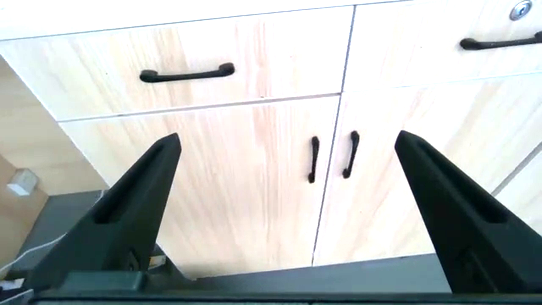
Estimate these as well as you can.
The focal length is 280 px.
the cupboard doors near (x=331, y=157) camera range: 544 mm
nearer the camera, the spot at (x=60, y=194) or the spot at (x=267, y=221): The spot at (x=267, y=221)
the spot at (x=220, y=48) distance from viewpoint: 338 mm
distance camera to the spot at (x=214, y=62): 352 mm
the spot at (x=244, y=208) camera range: 670 mm
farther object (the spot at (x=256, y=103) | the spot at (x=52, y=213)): The spot at (x=52, y=213)
